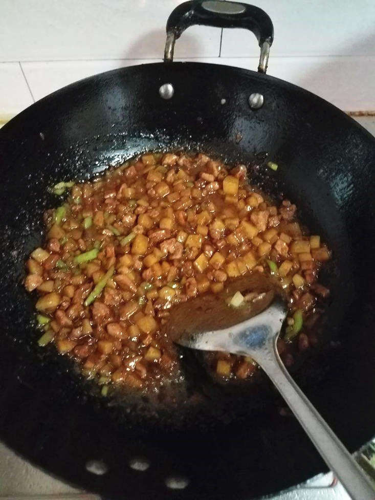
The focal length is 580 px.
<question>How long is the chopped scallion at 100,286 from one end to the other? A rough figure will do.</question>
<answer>4 centimeters</answer>
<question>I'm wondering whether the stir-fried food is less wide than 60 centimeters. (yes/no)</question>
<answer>yes</answer>
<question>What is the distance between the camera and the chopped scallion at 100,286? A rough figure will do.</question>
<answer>46 centimeters</answer>
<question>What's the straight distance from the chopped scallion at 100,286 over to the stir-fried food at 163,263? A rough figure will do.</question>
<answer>5 centimeters</answer>
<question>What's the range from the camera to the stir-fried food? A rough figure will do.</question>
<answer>47 centimeters</answer>
